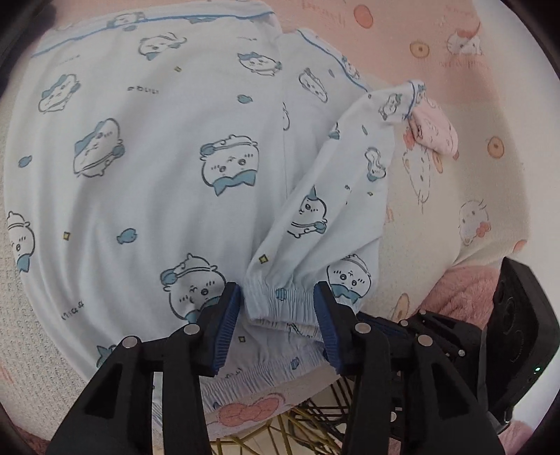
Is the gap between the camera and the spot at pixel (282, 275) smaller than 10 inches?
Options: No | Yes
Yes
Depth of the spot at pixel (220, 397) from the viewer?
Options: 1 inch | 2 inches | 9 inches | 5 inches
5 inches
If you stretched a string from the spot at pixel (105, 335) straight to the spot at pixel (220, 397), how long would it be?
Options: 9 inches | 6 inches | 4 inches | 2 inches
4 inches
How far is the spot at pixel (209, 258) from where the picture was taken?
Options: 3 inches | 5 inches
5 inches
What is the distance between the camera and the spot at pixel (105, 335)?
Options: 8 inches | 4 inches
4 inches
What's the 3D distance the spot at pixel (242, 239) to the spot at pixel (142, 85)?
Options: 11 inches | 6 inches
6 inches
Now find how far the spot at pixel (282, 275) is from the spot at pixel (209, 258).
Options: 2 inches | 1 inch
2 inches
